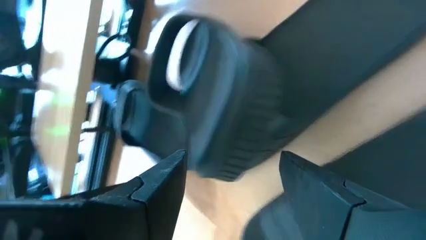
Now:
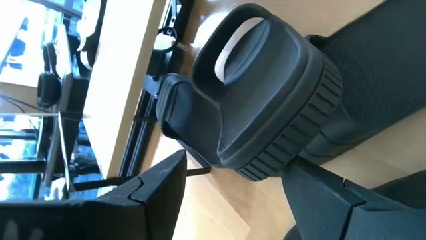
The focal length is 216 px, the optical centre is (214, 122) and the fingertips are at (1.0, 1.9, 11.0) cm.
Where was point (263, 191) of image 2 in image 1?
[224, 192]
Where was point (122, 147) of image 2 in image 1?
[74, 160]
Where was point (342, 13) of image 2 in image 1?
[275, 13]
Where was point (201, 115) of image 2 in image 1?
[159, 121]
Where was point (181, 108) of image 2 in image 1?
[140, 116]
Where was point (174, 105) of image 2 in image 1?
[133, 113]
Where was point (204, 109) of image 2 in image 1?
[162, 116]
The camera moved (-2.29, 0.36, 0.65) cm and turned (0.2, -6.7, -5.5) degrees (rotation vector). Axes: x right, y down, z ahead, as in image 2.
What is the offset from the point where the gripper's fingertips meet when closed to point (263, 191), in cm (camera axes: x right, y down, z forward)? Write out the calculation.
In image 1: (224, 192)
Lens distortion: small
Without the rotation = (224, 192) rotated by (-0.2, 6.7, 5.5) degrees = (243, 195)
Disparity in x = 243 - 263 = -20 px
Pixels from centre = 243 - 214 = 29 px
Depth = (focal length * move right - pixels from centre * move ahead) / disparity = (216 * (-2.29) - 29 * 0.65) / (-20) = (-494.64 - 18.85) / (-20) = -513.49 / (-20) = 25.7 cm
Right of the camera = (x - centre x) * depth / focal length = (263 - 214) * 25.7 / 216 = 5.8 cm
Down from the camera = (y - centre y) * depth / focal length = (191 - 122) * 25.7 / 216 = 8.2 cm
From the fingertips = (right, down, depth) - fingertips = (5.8, 8.2, 25.7) - (1.0, 1.9, 11.0) = (4.8, 6.3, 14.7) cm
Would the fingertips close on that exact spot? no
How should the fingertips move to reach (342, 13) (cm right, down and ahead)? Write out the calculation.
In image 1: (275, 13)
Lens distortion: small
Without the rotation = (275, 13) rotated by (-0.2, 6.7, 5.5) degrees = (314, 17)
Disparity in x = 314 - 342 = -28 px
Pixels from centre = 314 - 214 = 100 px
Depth = (focal length * move right - pixels from centre * move ahead) / disparity = (216 * (-2.29) - 100 * 0.65) / (-28) = (-494.64 - 65) / (-28) = -559.64 / (-28) = 20.0 cm
Right of the camera: about 12.0 cm
Down from the camera: about -10.2 cm
From the fingertips = (right, down, depth) - fingertips = (12.0, -10.2, 20.0) - (1.0, 1.9, 11.0) = (11.0, -12.1, 9.0) cm
Would the fingertips close on that exact spot? no
